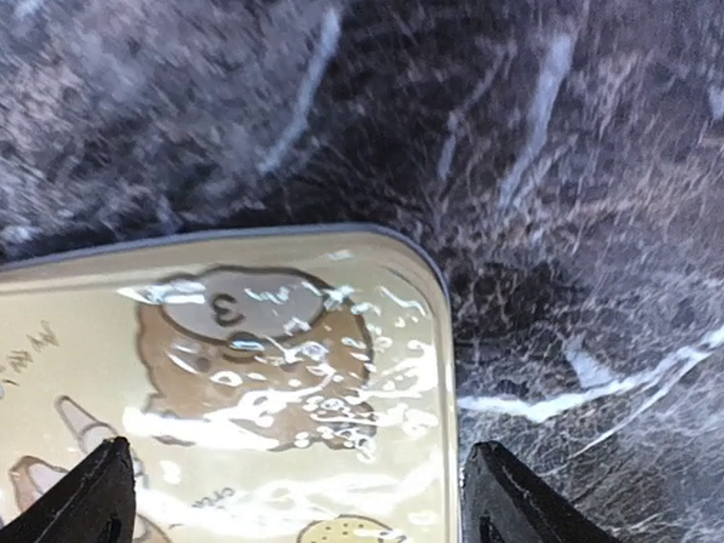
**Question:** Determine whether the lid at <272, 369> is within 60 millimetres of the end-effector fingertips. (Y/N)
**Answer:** Y

